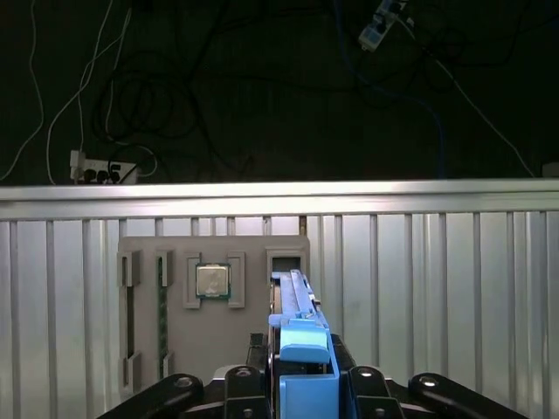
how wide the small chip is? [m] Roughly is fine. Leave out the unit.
0.03

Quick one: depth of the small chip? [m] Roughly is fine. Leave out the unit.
0.36

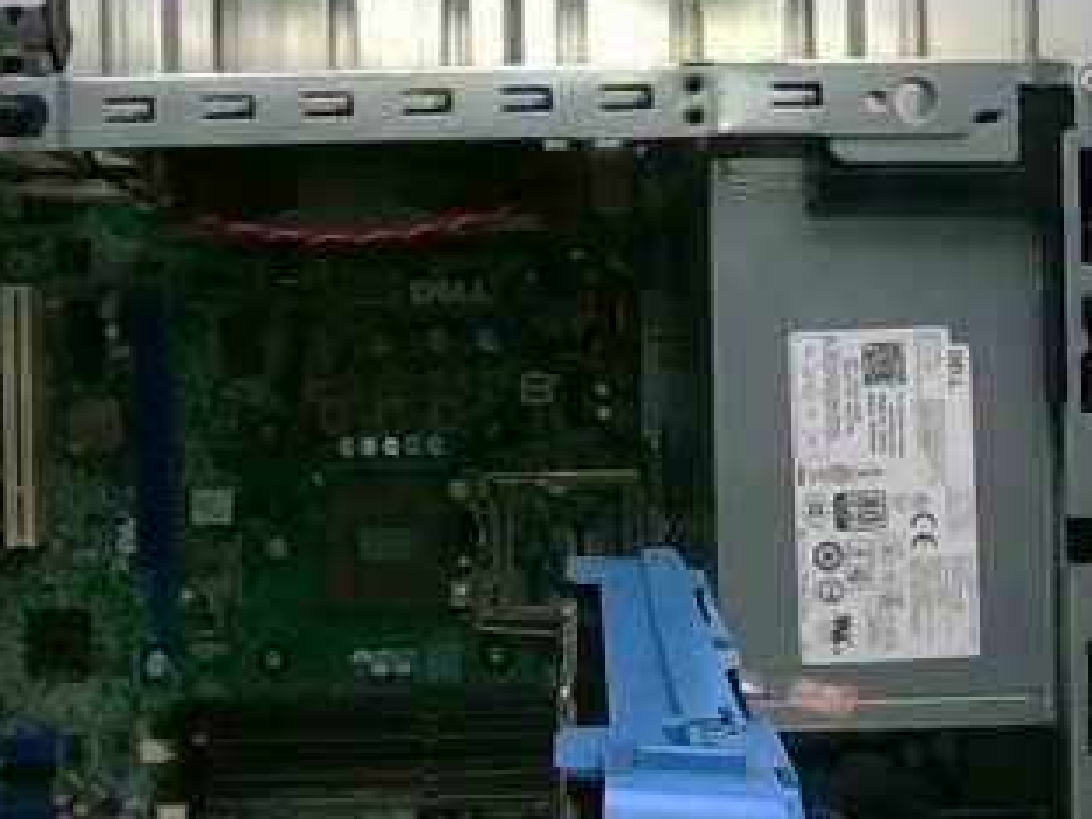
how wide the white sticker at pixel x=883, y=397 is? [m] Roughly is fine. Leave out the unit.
0.04

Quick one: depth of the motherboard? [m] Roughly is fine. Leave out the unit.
0.46

